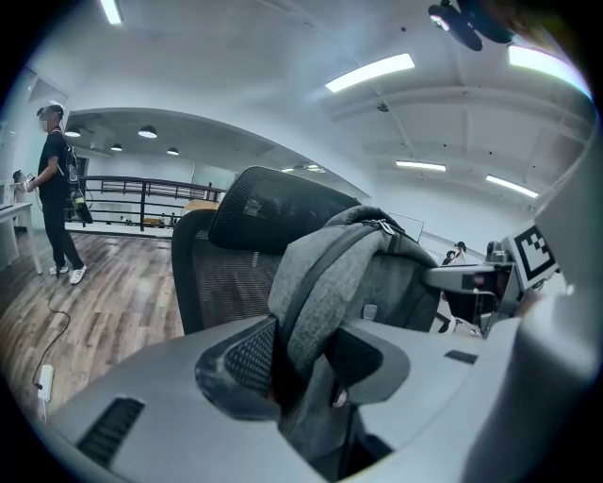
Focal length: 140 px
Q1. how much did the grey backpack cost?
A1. can't tell from a photo

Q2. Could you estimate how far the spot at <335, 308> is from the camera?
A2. From the look of it, the spot at <335, 308> is 9 centimetres from the camera.

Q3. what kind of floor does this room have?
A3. it's a wood-look plank floor in brown and greyish tones.

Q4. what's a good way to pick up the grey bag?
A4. grip it firmly by a strap or the top handle and lift slowly so it doesn't snag on the chair.

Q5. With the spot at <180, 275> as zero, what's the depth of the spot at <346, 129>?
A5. The spot at <346, 129> is farther from the camera than the spot at <180, 275> by 318 centimetres.

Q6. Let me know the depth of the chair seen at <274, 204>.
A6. The chair seen at <274, 204> sits 26 centimetres from the camera.

